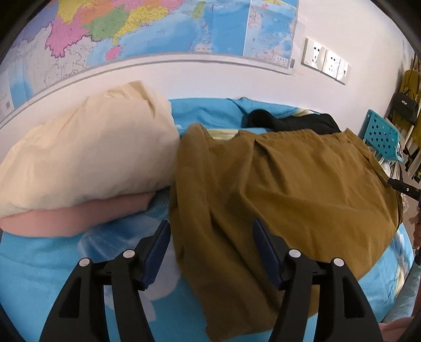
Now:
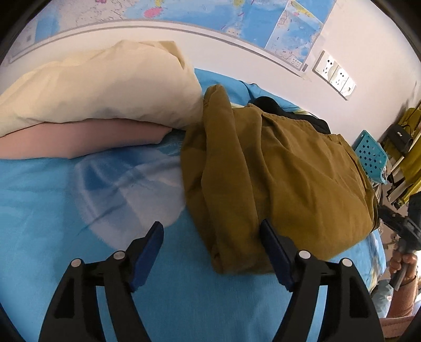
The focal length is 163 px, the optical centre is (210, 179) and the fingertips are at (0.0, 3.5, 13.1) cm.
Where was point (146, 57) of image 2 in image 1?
[112, 115]
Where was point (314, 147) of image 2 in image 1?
[320, 163]
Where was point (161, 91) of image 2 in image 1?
[132, 156]
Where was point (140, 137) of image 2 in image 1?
[126, 208]
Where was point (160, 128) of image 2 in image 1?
[142, 195]
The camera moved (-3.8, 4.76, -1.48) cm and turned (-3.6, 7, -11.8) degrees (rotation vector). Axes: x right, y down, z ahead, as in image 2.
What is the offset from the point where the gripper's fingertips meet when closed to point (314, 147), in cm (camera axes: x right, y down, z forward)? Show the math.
In image 1: (320, 163)
Lens distortion: too large to triangulate
Depth by eye ~ 21.5 cm
Right of the camera ~ 16.4 cm
Down from the camera ~ -5.0 cm
Offset = (right, down, depth) - fingertips = (16.4, -5.0, 21.5) - (0.0, 3.5, 13.1) = (16.4, -8.5, 8.4) cm
If I closed now, would that point be between the fingertips? no
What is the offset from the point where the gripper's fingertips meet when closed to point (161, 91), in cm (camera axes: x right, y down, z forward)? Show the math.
In image 1: (132, 156)
Lens distortion: significant, but it mostly cancels in the depth
Without the rotation = (132, 156) rotated by (3.6, -7, 11.8) degrees = (113, 125)
Shift in x = 113 - 161 = -48 px
Pixels from centre = 113 - 210 = -97 px
Depth = (focal length * move right - pixels from centre * move ahead) / shift = (163 * (-3.8) - (-97) * (-1.48)) / (-48) = (-619.4 - 143.56) / (-48) = -762.96 / (-48) = 15.9 cm
Right of the camera ~ -5.5 cm
Down from the camera ~ -9.9 cm
Offset = (right, down, depth) - fingertips = (-5.5, -9.9, 15.9) - (0.0, 3.5, 13.1) = (-5.5, -13.4, 2.8) cm
If I closed now, would that point be between the fingertips? no
